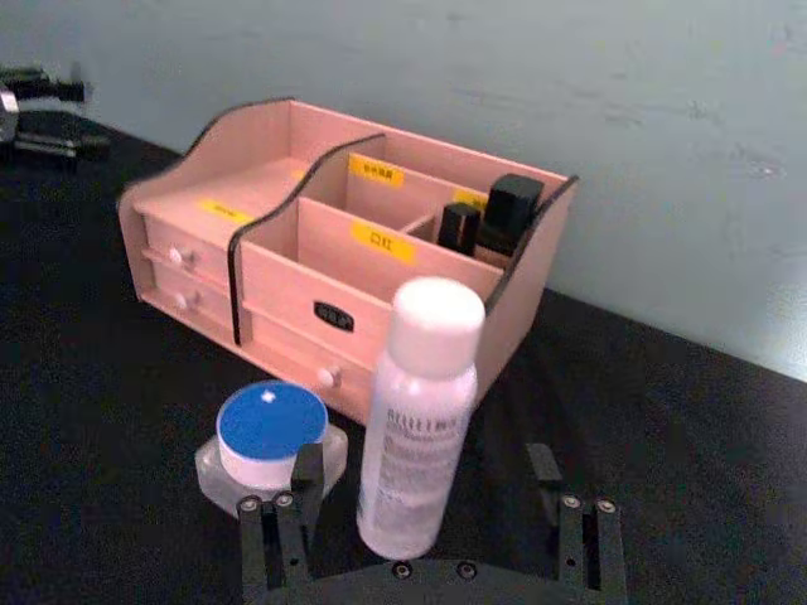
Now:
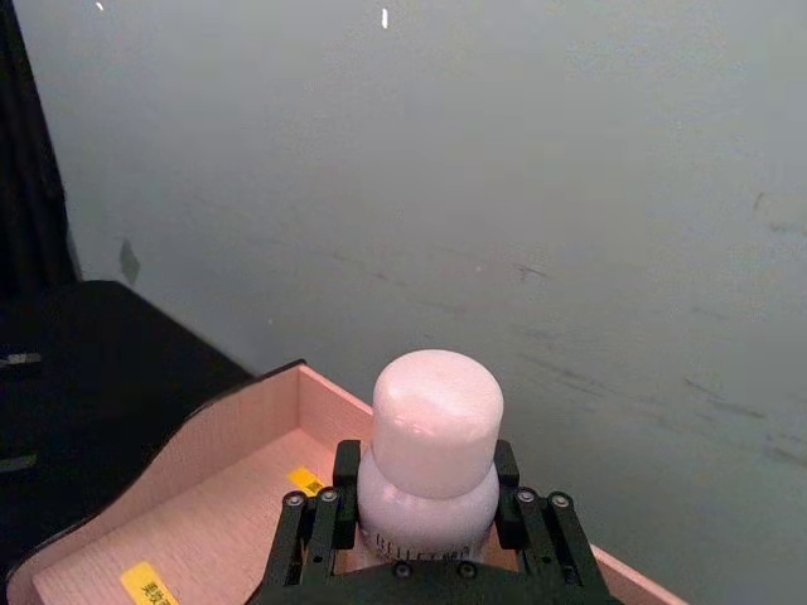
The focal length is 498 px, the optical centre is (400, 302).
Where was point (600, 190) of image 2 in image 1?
out of view
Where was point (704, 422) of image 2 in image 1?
[568, 110]
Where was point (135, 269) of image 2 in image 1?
[88, 94]
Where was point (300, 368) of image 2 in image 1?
[291, 102]
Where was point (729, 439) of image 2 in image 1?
[582, 117]
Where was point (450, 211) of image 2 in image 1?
out of view
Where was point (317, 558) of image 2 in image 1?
on the gripper
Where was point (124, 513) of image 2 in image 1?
[183, 178]
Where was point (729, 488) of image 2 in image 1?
[582, 153]
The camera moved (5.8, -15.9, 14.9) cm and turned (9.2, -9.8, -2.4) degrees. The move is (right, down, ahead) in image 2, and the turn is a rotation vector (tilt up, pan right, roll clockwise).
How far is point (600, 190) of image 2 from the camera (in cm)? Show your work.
Match in image 1: out of view, so can't triangulate
Depth by eye ≈ 27.2 cm
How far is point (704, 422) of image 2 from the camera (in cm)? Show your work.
Match in image 1: (568, 110)
Lens distortion: small
With the camera's turn undone = (568, 110) rotated by (-9.2, 9.8, 2.4) degrees = (666, 196)
Shift in y = 196 - 422 = -226 px
Pixels from centre = 196 - 302 = -106 px
Depth = (focal length × move down - pixels from centre × move ahead) / shift = (498 × (-15.9) - (-106) × 14.9) / (-226) = (-7918.2 - (-1579.4)) / (-226) = -6338.8 / (-226) = 28.0 cm
